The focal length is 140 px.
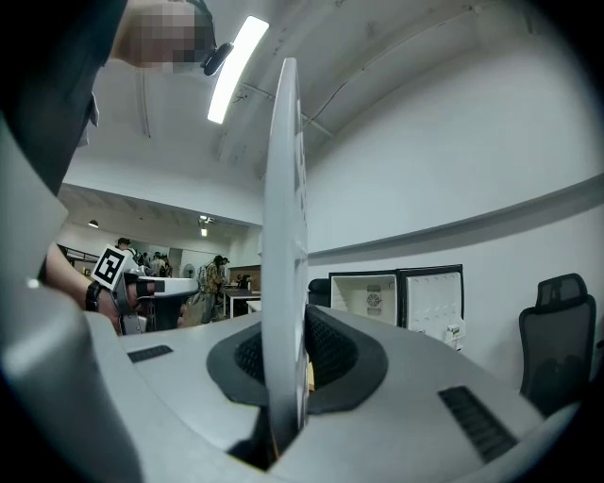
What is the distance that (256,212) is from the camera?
2.841 meters

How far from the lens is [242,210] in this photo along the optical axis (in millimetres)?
2653

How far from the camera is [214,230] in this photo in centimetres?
521.9

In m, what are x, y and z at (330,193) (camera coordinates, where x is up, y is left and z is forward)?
(0.556, -0.356, 1.712)

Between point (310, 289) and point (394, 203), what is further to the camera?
point (310, 289)

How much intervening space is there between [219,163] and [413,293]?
335.1 cm

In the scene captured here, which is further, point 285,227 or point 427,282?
point 427,282

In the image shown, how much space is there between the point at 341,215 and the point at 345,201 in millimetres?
164

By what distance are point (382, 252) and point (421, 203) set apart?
0.529 meters

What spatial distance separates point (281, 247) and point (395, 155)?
59.93 inches

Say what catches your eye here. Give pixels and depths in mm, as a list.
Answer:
- shelf (283, 217): 62 mm
- fridge (396, 297): 547 mm

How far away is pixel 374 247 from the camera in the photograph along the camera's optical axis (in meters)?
1.266

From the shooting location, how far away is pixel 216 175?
2.373 meters

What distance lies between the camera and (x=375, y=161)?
1.236 metres

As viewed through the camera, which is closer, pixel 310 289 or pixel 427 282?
pixel 427 282

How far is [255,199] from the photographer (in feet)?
9.387

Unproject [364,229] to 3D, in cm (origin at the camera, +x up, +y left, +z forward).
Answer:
(8.2, -58.0, 126.0)

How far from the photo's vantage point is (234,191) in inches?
102.00
